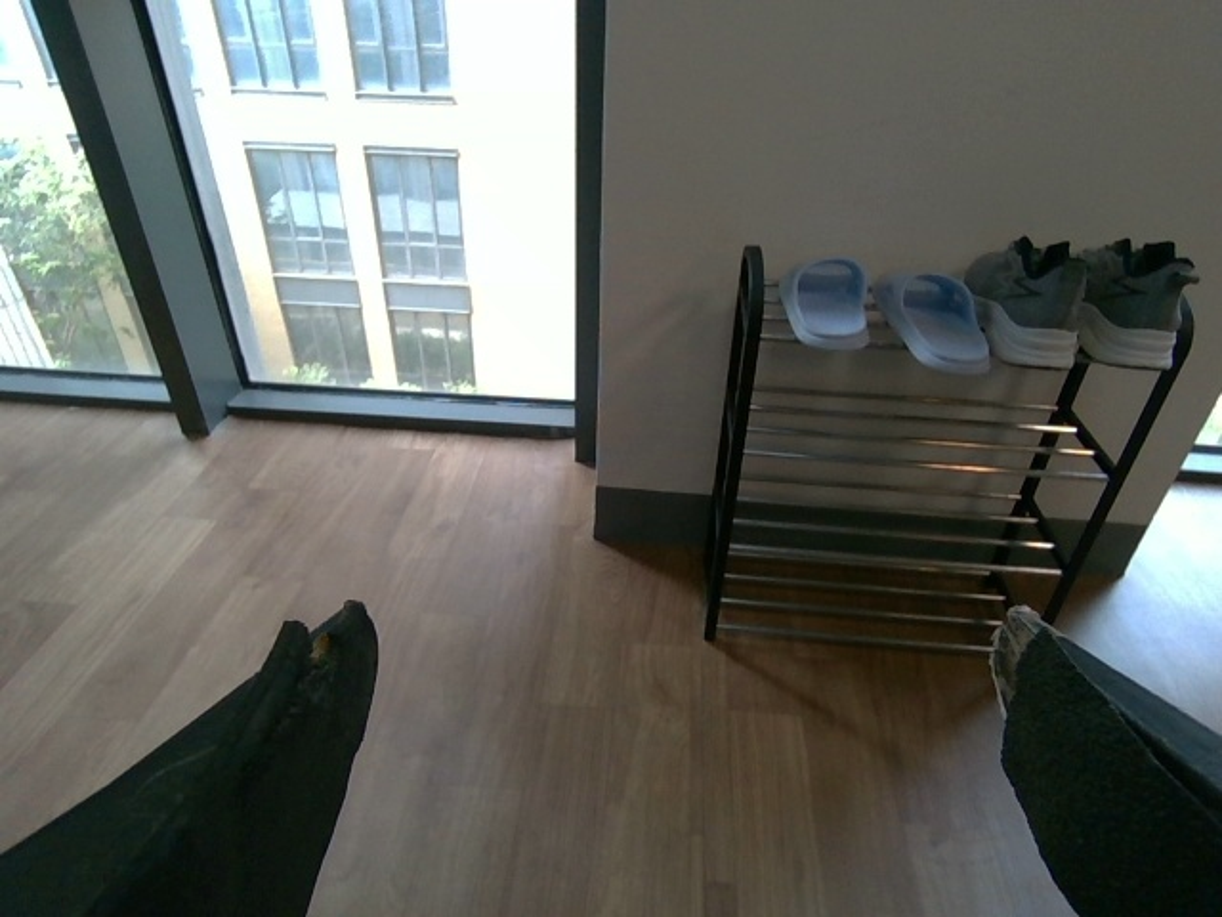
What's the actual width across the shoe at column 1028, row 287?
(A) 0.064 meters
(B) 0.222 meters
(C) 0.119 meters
C
